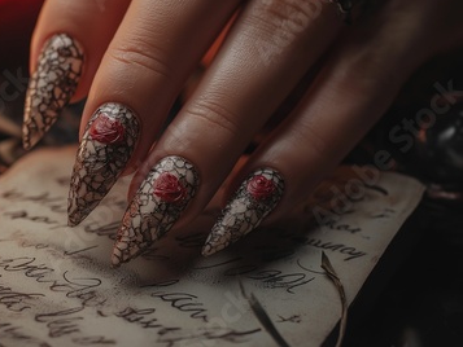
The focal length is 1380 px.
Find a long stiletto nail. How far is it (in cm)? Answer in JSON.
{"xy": [101, 158], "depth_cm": 28.6}
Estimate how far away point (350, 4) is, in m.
0.303
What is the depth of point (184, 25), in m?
0.298
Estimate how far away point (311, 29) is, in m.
0.302
